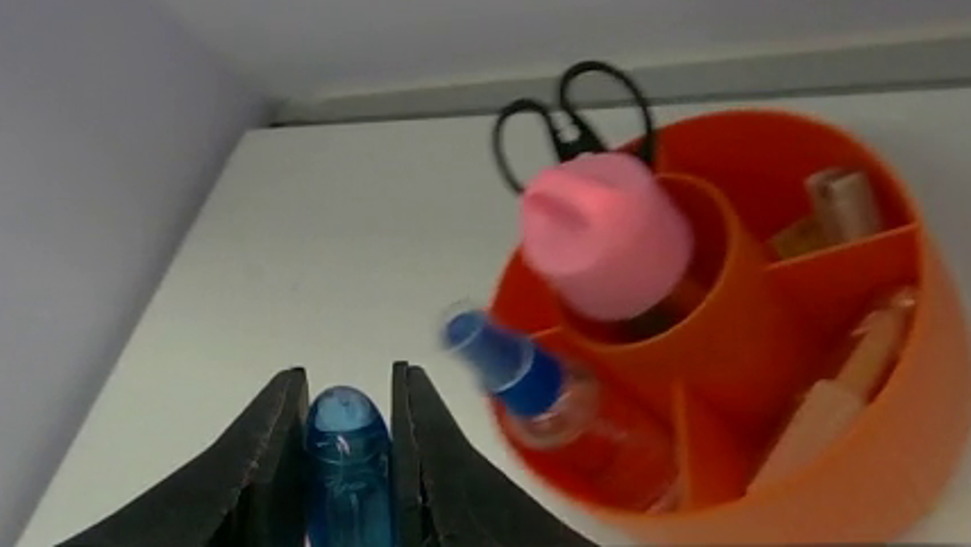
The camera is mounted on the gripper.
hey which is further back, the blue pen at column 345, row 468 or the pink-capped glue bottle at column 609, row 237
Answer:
pink-capped glue bottle
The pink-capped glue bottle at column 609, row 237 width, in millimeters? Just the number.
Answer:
40
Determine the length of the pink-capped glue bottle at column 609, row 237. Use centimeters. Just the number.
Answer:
5.9
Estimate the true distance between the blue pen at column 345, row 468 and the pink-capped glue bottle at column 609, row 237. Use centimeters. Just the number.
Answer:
13.2
